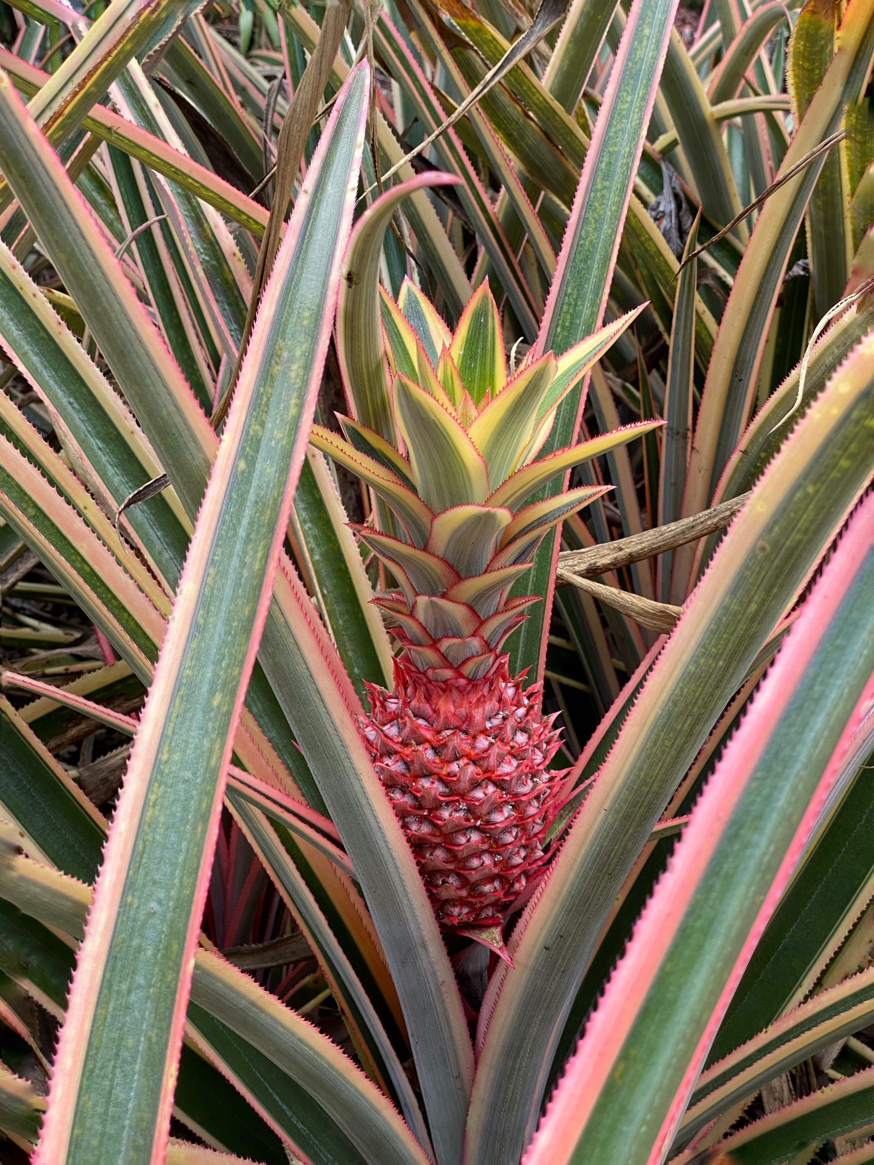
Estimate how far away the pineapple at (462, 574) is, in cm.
48.2
